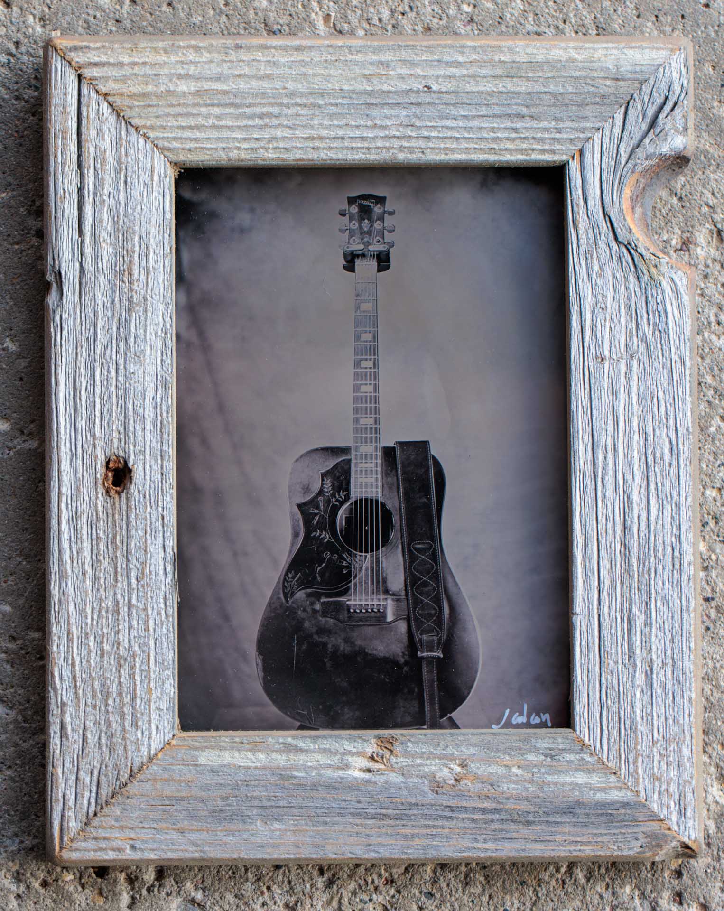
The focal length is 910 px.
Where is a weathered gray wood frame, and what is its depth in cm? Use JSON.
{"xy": [135, 419], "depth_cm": 27.7}
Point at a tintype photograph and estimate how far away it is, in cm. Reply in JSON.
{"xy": [372, 450], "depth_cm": 28.0}
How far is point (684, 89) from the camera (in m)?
0.283
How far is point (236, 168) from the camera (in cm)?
28.4
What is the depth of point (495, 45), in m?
0.282
